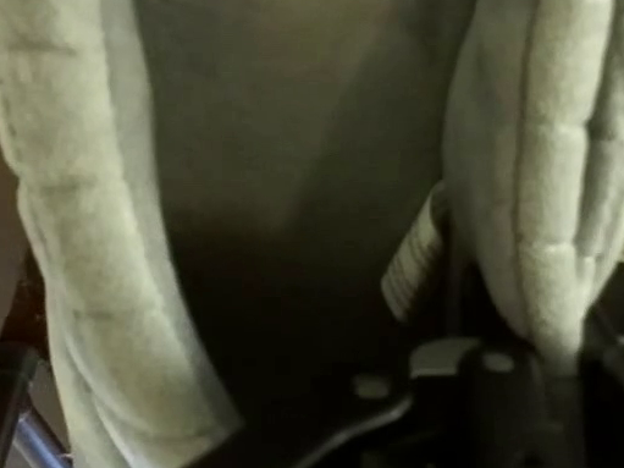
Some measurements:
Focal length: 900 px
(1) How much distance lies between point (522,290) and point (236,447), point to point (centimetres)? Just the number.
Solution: 5.0
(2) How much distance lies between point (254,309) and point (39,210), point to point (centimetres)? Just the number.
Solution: 5.6
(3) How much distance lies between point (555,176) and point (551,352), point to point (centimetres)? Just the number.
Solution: 2.8
